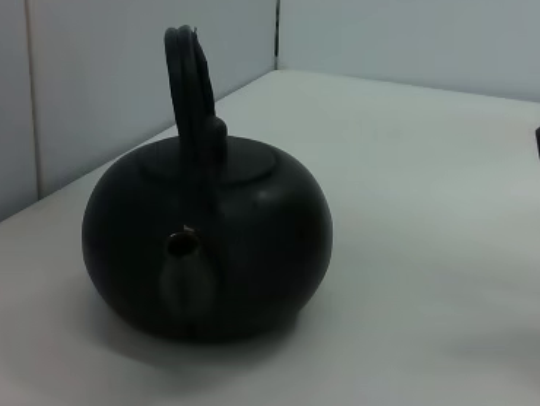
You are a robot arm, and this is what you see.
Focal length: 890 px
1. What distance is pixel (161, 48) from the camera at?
Looks like 732 mm.
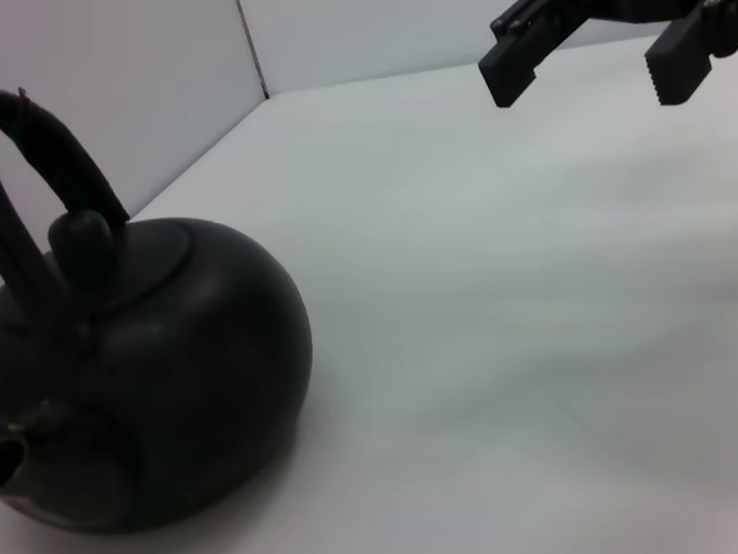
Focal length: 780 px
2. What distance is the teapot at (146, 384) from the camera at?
Looks like 248 mm.
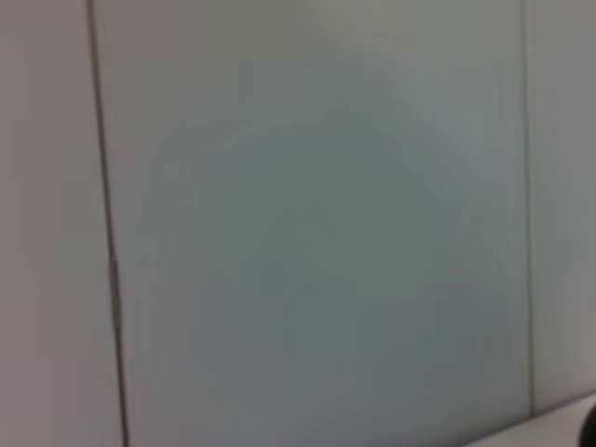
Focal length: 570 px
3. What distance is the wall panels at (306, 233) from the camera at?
Looks like 433 mm.
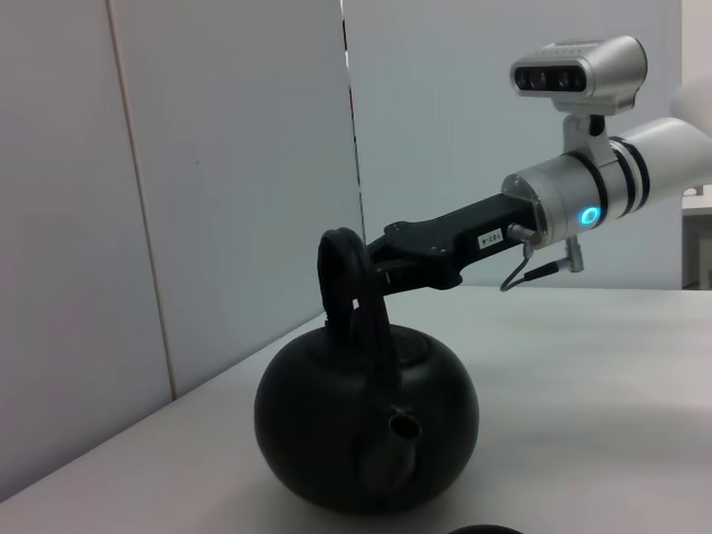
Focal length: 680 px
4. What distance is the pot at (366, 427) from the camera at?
Looks like 345 mm.
